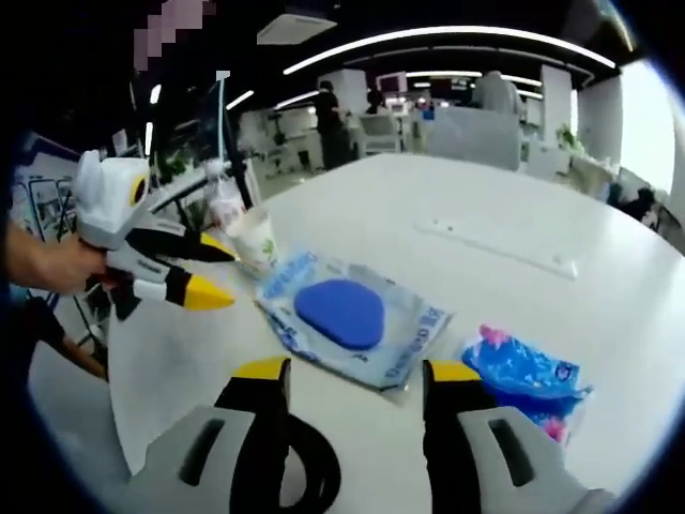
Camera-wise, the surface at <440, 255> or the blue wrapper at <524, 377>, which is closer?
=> the blue wrapper at <524, 377>
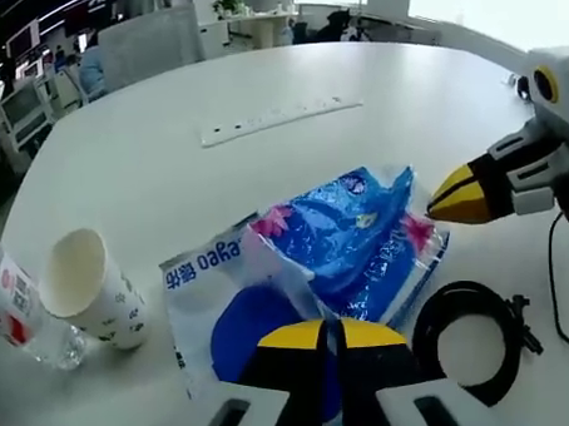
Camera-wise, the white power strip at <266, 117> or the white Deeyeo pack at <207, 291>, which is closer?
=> the white Deeyeo pack
